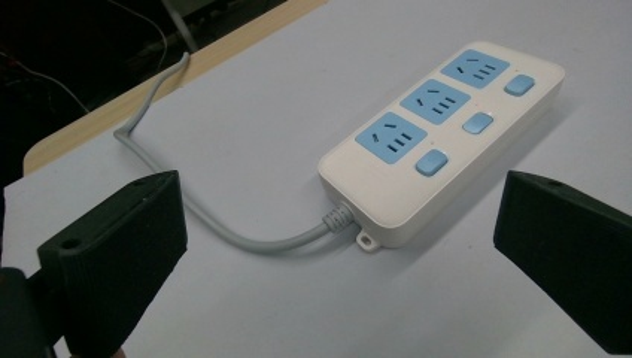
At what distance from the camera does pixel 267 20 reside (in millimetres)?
442

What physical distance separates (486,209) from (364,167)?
0.255 feet

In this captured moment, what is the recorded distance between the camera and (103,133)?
13.27 inches

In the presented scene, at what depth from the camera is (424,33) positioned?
310mm

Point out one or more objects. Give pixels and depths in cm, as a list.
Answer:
- blue button (479, 123): 19.8 cm

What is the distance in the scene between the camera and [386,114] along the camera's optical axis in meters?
0.220

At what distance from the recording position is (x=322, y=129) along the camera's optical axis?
268 mm

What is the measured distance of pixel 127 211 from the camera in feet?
0.232

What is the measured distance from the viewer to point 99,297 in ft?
0.200

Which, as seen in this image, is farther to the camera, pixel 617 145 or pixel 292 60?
pixel 292 60

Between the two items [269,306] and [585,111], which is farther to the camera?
[585,111]

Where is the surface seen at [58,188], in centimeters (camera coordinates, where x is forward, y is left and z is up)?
(30.0, 24.0, -1.0)

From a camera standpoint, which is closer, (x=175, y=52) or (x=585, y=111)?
(x=585, y=111)

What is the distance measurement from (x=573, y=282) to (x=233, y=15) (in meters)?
1.994

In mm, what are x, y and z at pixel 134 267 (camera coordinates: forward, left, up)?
(71, 40, -20)

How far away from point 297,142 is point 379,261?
0.120m

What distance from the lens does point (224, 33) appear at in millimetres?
1675

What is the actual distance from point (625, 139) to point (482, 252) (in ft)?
0.383
